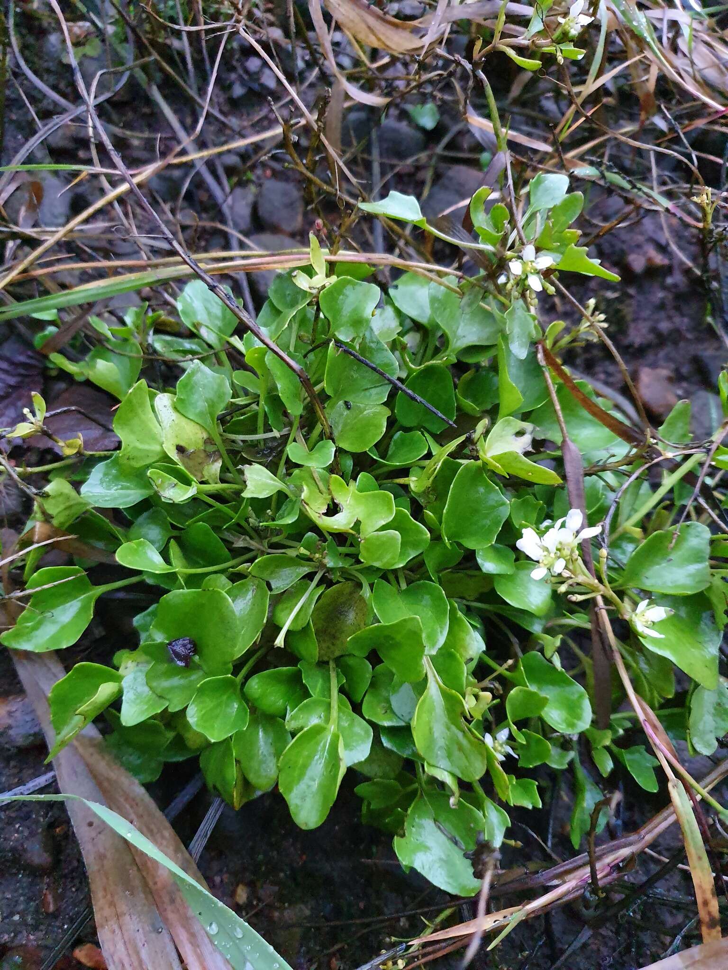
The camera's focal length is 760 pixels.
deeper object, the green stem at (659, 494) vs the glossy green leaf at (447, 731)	The green stem
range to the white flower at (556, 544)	6 inches
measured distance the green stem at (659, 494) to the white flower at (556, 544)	2 inches
